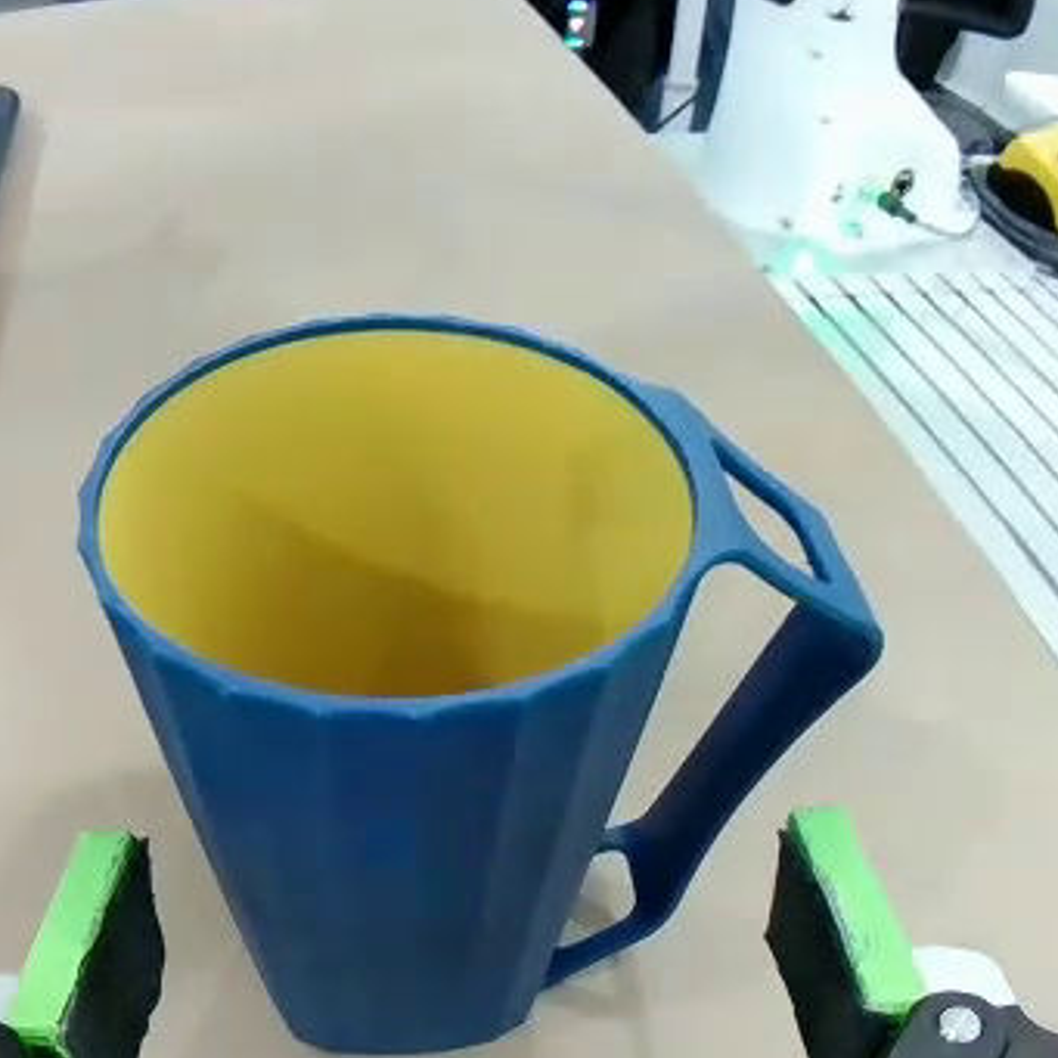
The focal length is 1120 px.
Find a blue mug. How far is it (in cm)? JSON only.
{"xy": [398, 553], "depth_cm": 18.8}
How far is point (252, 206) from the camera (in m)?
0.459
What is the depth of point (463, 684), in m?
0.204
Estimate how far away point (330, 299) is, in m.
0.402
